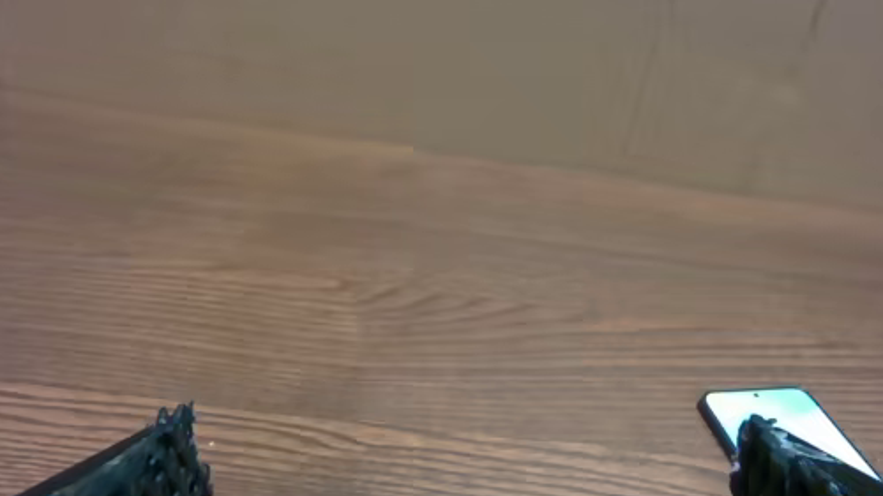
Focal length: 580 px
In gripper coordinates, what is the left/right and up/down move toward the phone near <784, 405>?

To center the phone near <784, 405> on the tool axis, the gripper moves 19.1 centimetres to the right and 16.6 centimetres down.

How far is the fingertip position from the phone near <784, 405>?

From the end effector fingertips to the phone near <784, 405> it is 32.1 centimetres.

